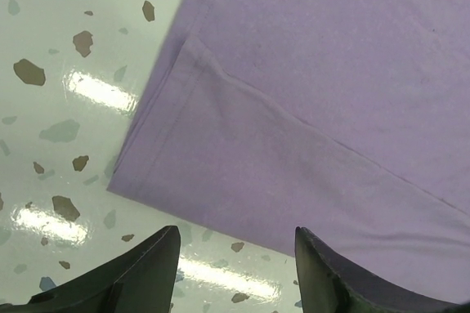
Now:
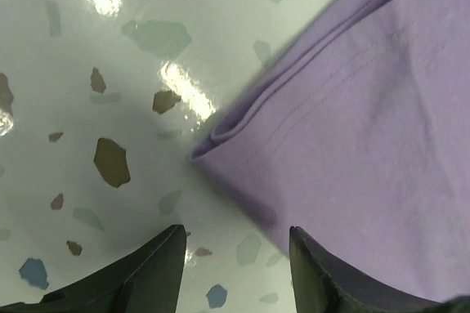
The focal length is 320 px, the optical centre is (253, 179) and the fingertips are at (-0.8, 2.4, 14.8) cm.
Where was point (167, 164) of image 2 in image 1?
[97, 197]
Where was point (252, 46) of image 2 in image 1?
[117, 111]
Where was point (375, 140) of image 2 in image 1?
[234, 128]
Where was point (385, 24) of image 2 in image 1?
[188, 60]
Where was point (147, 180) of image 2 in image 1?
[90, 210]
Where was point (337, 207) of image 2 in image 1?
[231, 182]
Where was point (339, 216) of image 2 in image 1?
[238, 188]
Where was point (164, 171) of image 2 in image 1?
[98, 202]
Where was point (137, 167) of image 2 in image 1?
[81, 205]
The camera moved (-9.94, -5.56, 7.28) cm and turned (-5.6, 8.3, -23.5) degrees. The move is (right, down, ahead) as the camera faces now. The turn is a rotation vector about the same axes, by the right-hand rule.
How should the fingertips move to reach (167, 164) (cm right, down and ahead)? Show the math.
Same point in image 1: (97, 197)
Lens distortion: small
With the camera's turn undone = (97, 197) rotated by (5.6, -8.3, 23.5) degrees = (47, 87)
Parallax in x = 47 − 167 = -120 px
Pixels from centre = 47 − 253 = -206 px
Depth = (focal length × move right − pixels from centre × move ahead) / parallax = (320 × (-9.94) − (-206) × 7.28) / (-120) = (-3180.8 − (-1499.68)) / (-120) = -1681.12 / (-120) = 14.0 cm
Right of the camera = (x − centre x) × depth / focal length = (167 − 253) × 14.0 / 320 = -3.8 cm
Down from the camera = (y − centre y) × depth / focal length = (164 − 179) × 14.0 / 320 = -0.7 cm
Offset = (right, down, depth) − fingertips = (-3.8, -0.7, 14.0) − (-0.8, 2.4, 14.8) = (-3.0, -3.1, -0.8) cm
If I closed now, would that point be between the fingertips? no
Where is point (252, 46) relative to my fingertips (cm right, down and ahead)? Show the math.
Same point in image 1: (117, 111)
Lens distortion: small
With the camera's turn undone = (117, 111) rotated by (5.6, -8.3, 23.5) degrees = (104, 8)
Parallax in x = 104 − 252 = -148 px
Pixels from centre = 104 − 253 = -149 px
Depth = (focal length × move right − pixels from centre × move ahead) / parallax = (320 × (-9.94) − (-149) × 7.28) / (-148) = (-3180.8 − (-1084.72)) / (-148) = -2096.08 / (-148) = 14.2 cm
Right of the camera = (x − centre x) × depth / focal length = (252 − 253) × 14.2 / 320 = 0.0 cm
Down from the camera = (y − centre y) × depth / focal length = (46 − 179) × 14.2 / 320 = -5.9 cm
Offset = (right, down, depth) − fingertips = (0.0, -5.9, 14.2) − (-0.8, 2.4, 14.8) = (0.8, -8.3, -0.6) cm
If I closed now, would that point be between the fingertips? no
